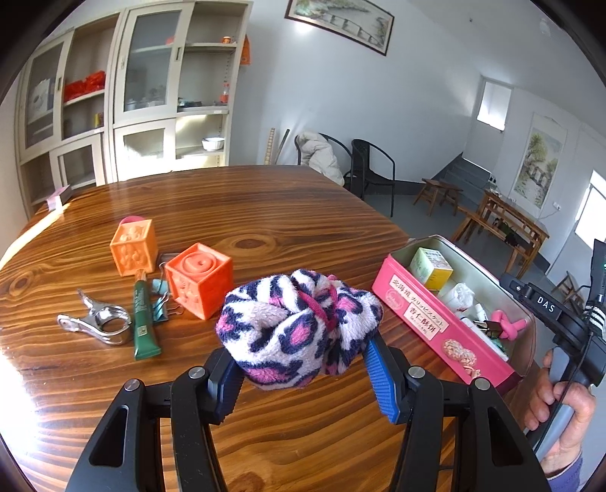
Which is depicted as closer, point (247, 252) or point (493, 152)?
point (247, 252)

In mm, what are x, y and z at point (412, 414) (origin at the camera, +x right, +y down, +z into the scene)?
(32, 46, 56)

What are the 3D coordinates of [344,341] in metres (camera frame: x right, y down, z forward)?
(0.016, 0.031, 0.092)

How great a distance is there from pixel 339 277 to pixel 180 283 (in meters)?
0.203

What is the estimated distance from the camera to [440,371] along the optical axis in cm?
21.7

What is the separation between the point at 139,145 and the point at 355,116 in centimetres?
198.2

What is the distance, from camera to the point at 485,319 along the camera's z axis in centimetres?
26.6

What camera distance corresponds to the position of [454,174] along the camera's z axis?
3.319 m

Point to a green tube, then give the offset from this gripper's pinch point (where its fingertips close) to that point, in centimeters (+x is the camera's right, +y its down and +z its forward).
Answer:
[143,322], offset (-16.1, 2.0, 5.4)

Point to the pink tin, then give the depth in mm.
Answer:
(428, 322), 233 mm

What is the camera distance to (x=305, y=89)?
1.622 m

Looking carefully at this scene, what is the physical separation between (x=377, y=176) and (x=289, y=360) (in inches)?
98.63

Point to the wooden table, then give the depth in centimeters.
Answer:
[265, 212], 43.6 centimeters

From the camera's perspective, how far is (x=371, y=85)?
71.73 inches

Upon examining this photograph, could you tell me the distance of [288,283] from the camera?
0.095 metres

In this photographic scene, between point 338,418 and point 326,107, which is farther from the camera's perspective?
point 326,107

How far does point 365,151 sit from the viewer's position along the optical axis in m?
2.260

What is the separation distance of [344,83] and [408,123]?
1108mm

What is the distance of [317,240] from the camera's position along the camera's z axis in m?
0.387

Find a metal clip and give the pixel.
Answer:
(100, 322)

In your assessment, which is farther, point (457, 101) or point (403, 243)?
point (457, 101)
